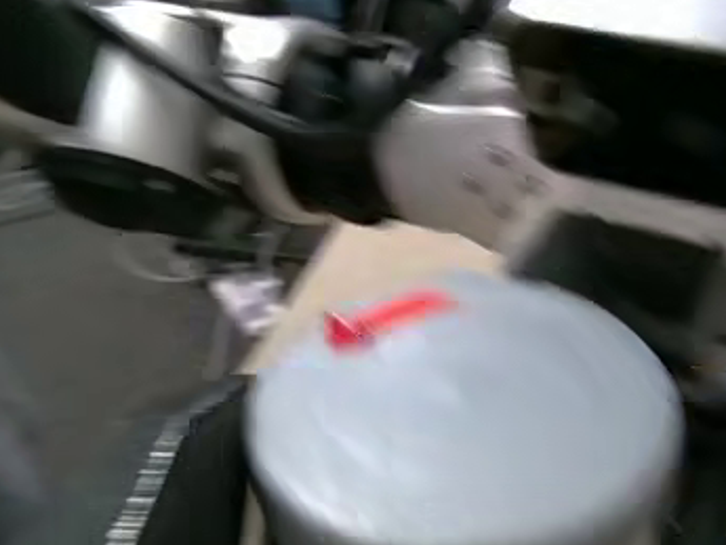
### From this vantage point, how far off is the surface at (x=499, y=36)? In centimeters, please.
11.9 centimeters.

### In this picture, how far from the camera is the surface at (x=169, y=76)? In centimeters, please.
26.1 centimeters.

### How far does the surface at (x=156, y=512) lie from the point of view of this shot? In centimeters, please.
6.8 centimeters.

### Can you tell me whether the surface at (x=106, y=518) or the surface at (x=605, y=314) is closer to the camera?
The surface at (x=106, y=518).

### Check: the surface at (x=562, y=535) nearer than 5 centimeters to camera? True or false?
False.

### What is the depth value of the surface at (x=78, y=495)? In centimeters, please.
6.9 centimeters.

